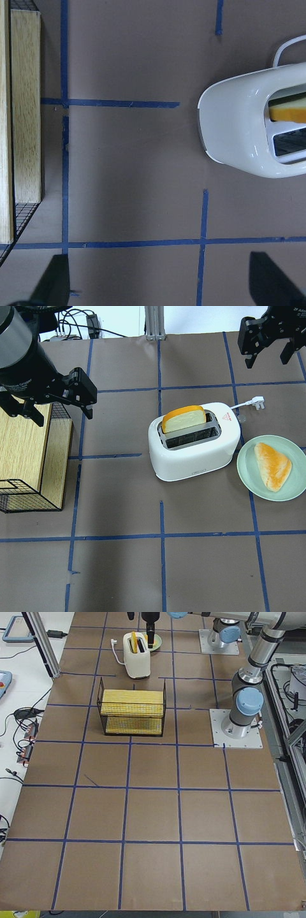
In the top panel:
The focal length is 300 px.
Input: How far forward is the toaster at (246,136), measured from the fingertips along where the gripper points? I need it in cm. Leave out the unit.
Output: 18.9
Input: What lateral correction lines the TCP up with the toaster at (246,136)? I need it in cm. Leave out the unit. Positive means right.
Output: +11.6
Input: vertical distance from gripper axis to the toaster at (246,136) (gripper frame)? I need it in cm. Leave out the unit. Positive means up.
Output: +5.7
